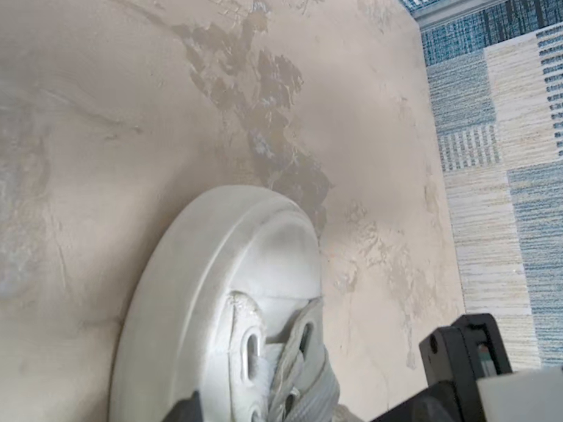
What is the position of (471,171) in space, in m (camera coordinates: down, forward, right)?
(-0.071, 0.741, 0.356)

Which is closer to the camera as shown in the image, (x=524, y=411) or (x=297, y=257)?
(x=524, y=411)

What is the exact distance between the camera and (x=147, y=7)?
20.7cm

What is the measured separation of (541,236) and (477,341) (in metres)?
0.629

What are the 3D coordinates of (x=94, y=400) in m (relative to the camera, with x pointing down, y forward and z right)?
(0.067, 0.165, -0.070)

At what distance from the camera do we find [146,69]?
0.203 meters

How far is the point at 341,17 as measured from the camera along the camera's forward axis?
420mm

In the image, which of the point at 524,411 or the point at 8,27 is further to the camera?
the point at 8,27

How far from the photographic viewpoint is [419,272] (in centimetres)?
51.9

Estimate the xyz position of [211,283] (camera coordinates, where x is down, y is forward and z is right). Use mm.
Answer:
(26, 161, -26)

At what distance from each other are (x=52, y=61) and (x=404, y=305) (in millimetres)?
400

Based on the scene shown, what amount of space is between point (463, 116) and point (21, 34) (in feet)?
2.427

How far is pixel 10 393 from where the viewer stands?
14.3 centimetres

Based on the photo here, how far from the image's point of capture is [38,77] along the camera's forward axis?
0.527ft

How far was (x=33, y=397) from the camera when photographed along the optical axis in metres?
0.148

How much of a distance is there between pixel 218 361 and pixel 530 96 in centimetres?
73.4

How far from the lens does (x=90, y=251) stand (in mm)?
170

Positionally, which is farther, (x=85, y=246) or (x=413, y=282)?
(x=413, y=282)

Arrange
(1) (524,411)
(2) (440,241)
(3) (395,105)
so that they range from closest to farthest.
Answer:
(1) (524,411) → (3) (395,105) → (2) (440,241)

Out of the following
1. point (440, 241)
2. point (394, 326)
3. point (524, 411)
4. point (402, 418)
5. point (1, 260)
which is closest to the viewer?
point (524, 411)

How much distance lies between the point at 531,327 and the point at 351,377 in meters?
0.537

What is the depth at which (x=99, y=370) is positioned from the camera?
0.550 ft

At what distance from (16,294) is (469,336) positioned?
17.6cm
